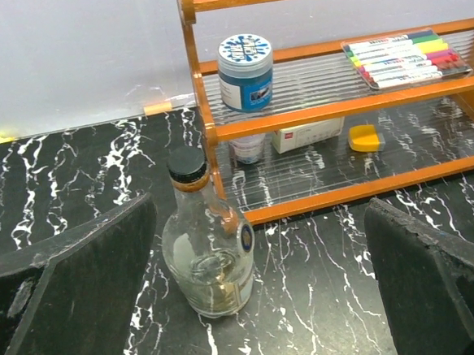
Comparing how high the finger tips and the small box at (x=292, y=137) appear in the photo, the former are lower.
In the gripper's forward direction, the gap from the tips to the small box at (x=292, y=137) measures 292 mm.
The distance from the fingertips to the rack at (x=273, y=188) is 394 mm.
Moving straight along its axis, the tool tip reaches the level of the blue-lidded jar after 261 mm.
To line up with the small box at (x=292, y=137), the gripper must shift right.
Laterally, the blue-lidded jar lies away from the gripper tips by 18 mm left.
